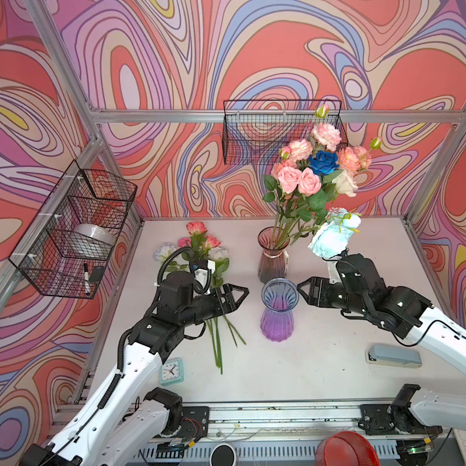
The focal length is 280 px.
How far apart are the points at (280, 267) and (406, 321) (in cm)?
50.6
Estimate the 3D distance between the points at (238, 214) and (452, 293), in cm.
88.3
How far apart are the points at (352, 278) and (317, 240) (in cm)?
10.0
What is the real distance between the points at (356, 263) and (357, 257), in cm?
2.1
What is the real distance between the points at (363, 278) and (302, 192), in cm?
27.0
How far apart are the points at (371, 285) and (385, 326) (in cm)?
7.5
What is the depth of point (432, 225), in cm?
114.2
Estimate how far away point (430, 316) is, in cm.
49.0
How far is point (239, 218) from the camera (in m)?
1.287
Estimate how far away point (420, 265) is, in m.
1.090
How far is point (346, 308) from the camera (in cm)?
60.6
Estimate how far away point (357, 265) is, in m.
0.534
